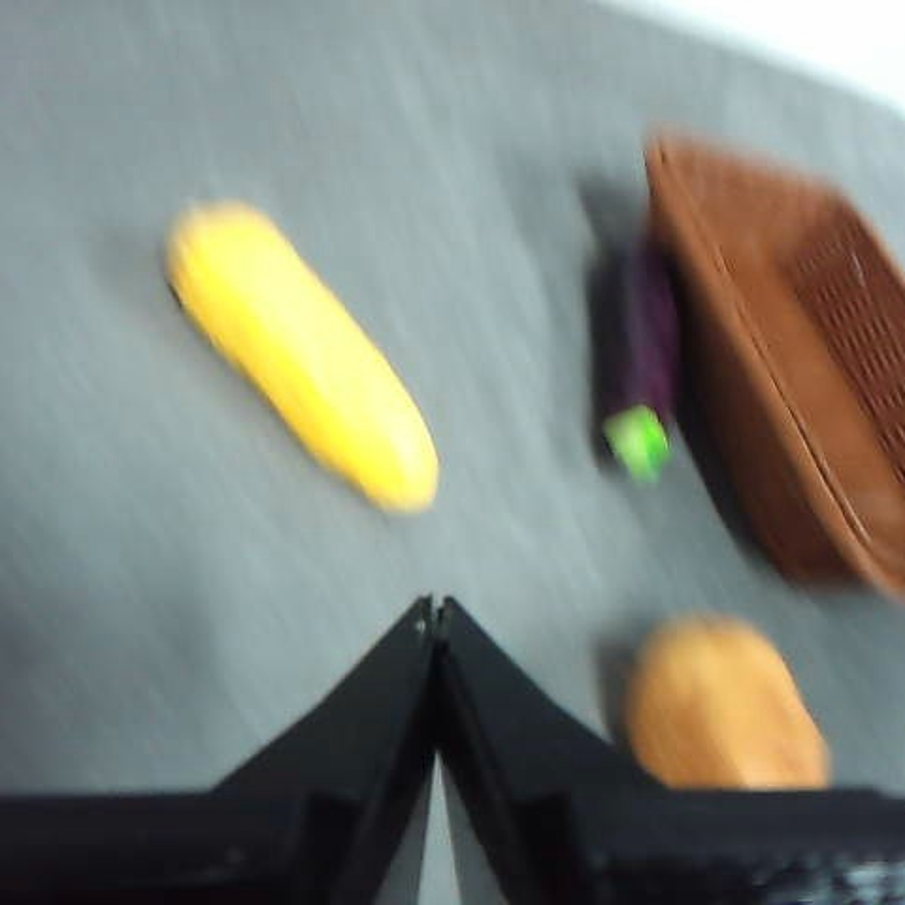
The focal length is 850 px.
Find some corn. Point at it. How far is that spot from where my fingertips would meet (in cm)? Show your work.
Where the fingertips would meet: pixel (434, 626), depth ~ 13.3 cm
Corn: pixel (302, 357), depth ~ 31.1 cm
Forward = object depth - fingertip depth = 31.1 - 13.3 = 17.8 cm
Right of the fingertips ~ -4.8 cm
Down from the fingertips ~ -6.2 cm
Straight-line distance = sqrt(forward**2 + right**2 + down**2) = sqrt(17.8**2 + (-4.8)**2 + (-6.2)**2) = 19.5 cm
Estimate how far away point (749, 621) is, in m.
0.39
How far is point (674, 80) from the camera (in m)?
0.73
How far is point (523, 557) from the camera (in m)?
0.35
